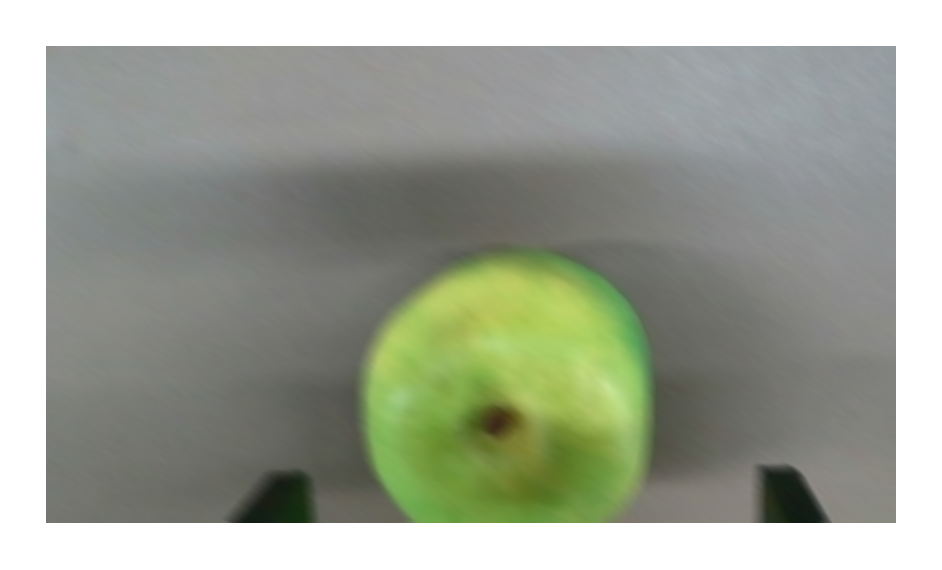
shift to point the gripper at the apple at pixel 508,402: left by 0.3 inches; up by 0.3 inches
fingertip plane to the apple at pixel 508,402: 1.1 inches
